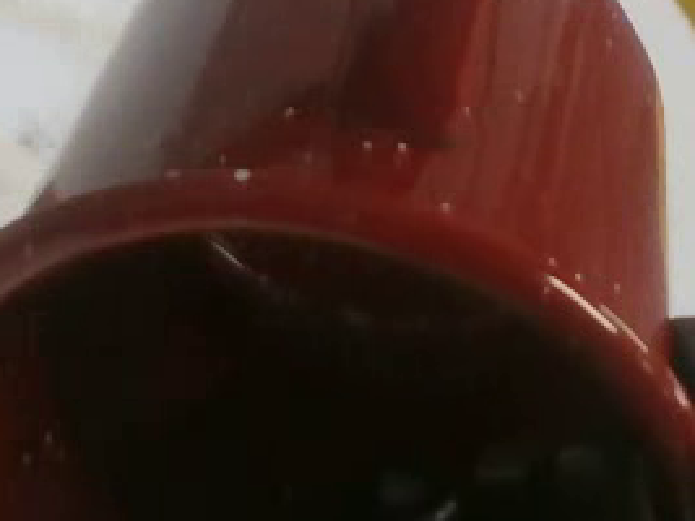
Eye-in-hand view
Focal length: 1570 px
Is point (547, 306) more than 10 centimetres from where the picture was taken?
yes
